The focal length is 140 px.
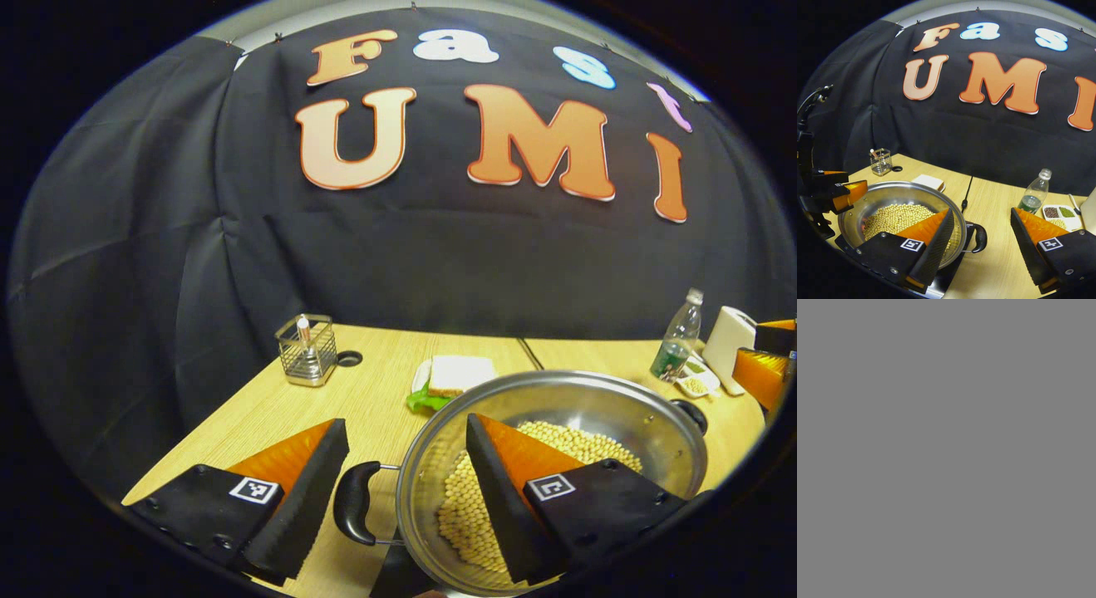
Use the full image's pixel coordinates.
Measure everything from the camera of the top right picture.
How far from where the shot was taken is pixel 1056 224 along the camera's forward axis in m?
0.238

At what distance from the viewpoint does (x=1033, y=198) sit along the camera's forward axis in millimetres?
254

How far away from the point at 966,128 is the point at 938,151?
0.692ft

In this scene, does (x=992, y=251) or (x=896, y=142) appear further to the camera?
(x=896, y=142)

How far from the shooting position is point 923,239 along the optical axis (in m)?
0.081

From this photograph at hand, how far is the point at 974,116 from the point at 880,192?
0.495 metres

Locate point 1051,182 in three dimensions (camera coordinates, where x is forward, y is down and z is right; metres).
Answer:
(0.505, 0.198, 0.526)

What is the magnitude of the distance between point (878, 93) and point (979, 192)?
3.038 ft

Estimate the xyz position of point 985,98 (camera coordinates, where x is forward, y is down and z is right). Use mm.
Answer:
(518, -254, 159)

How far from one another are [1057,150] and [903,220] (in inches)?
26.29

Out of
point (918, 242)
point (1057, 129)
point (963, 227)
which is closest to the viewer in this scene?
point (918, 242)

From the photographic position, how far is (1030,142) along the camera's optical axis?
50.6 centimetres

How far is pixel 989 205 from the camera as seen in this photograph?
15.47 inches

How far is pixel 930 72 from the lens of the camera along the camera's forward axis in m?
0.572

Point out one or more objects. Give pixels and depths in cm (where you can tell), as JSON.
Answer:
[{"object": "water bottle", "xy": [1035, 193]}, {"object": "black cable", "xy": [965, 201]}, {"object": "pot", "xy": [897, 190], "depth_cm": 30.5}, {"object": "black induction cooktop", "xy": [945, 279]}]

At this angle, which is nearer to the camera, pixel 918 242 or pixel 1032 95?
pixel 918 242

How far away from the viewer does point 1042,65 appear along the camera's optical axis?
34.5cm

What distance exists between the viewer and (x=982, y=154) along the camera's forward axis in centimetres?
62.0
